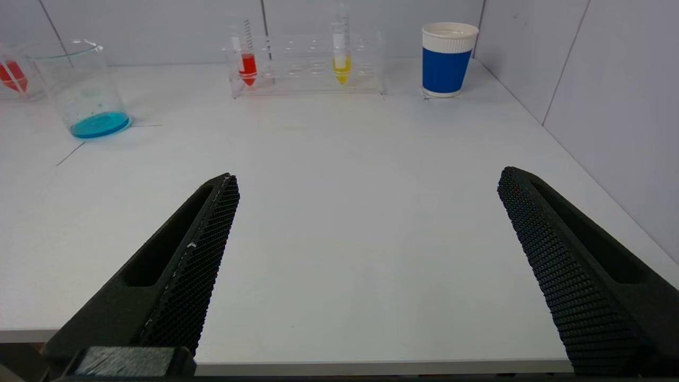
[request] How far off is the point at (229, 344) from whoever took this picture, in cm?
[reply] 22.1
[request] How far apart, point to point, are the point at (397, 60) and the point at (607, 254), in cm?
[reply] 64.1
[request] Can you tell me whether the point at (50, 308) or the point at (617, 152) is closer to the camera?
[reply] point at (50, 308)
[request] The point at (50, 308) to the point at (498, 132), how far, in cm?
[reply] 47.3
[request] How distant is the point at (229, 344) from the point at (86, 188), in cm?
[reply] 26.2
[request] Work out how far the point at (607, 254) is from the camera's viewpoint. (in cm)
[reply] 8.4
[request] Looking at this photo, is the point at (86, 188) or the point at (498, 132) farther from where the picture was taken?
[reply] point at (498, 132)
